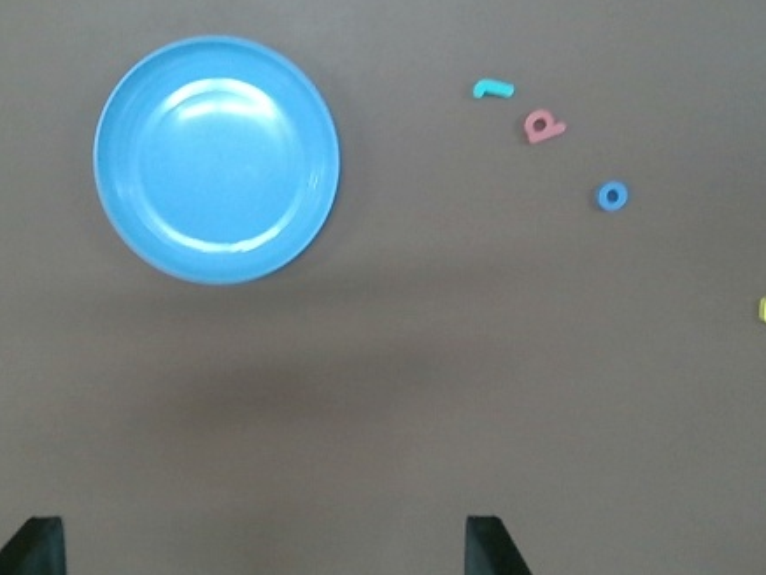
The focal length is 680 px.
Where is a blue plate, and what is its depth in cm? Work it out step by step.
Location: (218, 151)
Opposite edges: (217, 37), (217, 283)
Apparent size = 283 - 37 = 246 px
True size ≈ 19.9 cm
Depth = focal length · true size / apparent size = 680 · 19.9 / 246 = 55.0 cm
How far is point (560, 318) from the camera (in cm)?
61.0
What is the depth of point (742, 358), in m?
0.62
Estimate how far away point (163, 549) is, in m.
0.65
